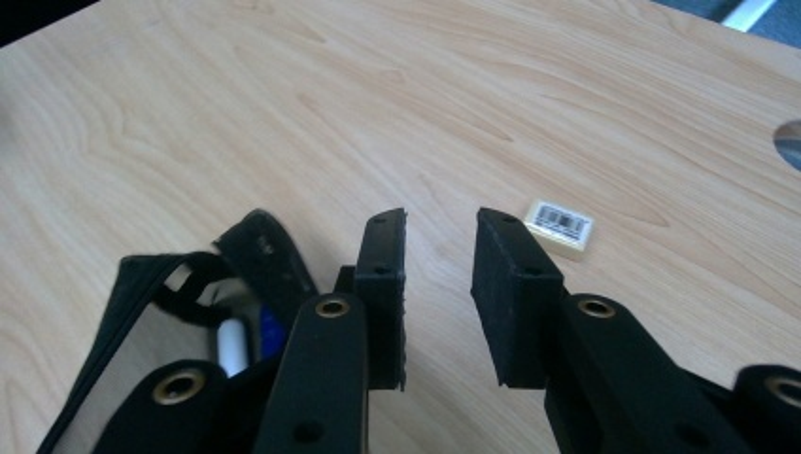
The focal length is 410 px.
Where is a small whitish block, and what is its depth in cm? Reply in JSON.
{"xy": [560, 227], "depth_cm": 20.6}
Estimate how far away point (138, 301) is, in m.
0.14
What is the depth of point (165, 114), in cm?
29.9
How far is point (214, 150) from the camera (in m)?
0.28
